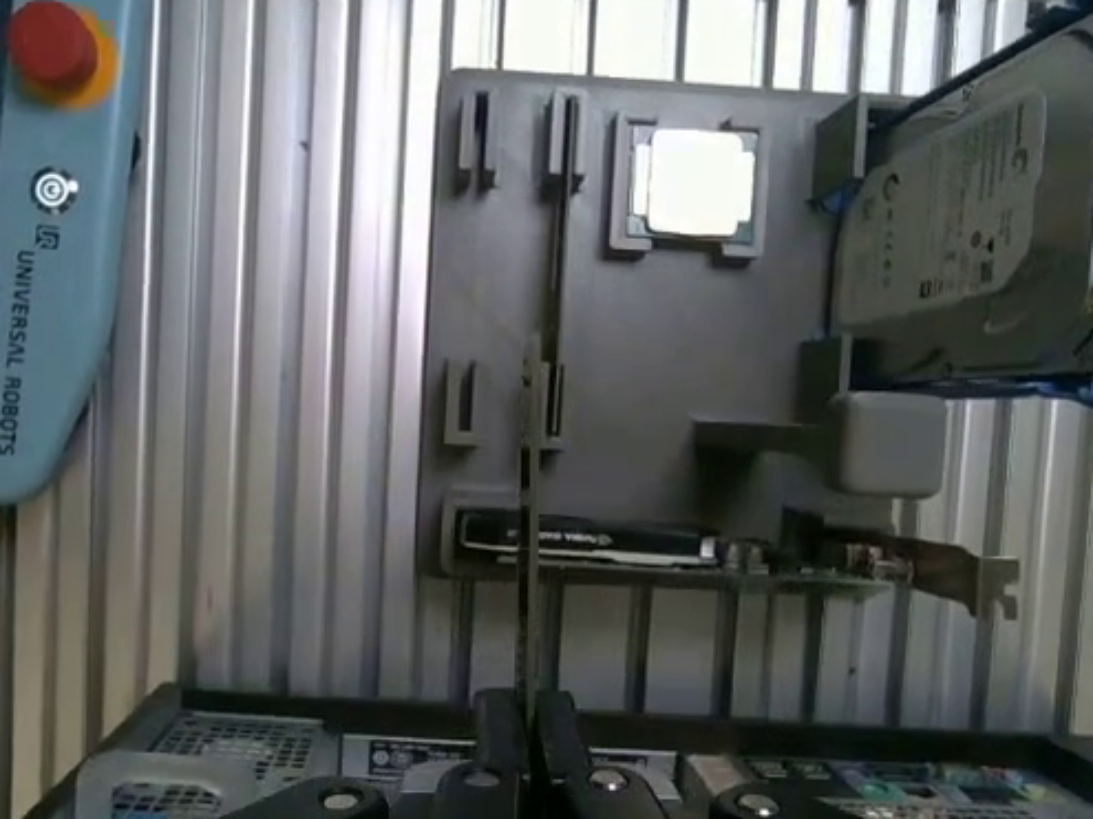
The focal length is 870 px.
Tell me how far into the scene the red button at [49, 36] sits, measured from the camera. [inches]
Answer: 12.1 inches from the camera.
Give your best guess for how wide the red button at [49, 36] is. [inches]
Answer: It's about 1.2 inches across.
